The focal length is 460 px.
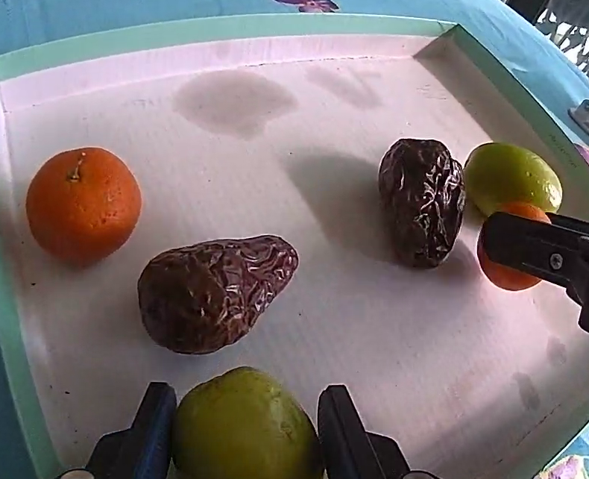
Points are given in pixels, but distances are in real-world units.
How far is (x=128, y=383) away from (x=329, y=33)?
8.26 inches

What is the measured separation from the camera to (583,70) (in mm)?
1121

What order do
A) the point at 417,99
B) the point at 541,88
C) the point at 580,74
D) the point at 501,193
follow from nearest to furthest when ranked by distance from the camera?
the point at 501,193 → the point at 417,99 → the point at 541,88 → the point at 580,74

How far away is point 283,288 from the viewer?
0.528 feet

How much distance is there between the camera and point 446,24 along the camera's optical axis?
10.86 inches

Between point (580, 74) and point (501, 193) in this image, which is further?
point (580, 74)

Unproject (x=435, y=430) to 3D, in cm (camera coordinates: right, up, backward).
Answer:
(5.1, -6.6, -14.7)

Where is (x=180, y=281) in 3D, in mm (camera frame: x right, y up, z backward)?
(-30, -11, -120)

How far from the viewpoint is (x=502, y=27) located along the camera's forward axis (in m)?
0.382

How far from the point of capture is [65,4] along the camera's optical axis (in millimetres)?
233

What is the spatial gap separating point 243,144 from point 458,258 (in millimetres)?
106

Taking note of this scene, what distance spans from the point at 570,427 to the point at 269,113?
0.619 feet

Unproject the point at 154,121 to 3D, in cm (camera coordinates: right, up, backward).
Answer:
(-6.0, 5.3, -19.0)

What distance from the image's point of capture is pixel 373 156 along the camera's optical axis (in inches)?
8.45

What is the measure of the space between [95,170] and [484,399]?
0.530 feet

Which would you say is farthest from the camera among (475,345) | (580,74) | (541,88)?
(580,74)

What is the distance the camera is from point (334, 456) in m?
0.098

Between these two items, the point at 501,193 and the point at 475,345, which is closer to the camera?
the point at 475,345

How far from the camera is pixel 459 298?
18.2cm

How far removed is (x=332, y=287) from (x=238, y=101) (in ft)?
0.337

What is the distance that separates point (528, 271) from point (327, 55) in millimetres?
171

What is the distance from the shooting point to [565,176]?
244mm

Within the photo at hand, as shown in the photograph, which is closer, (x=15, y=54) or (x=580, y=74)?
(x=15, y=54)
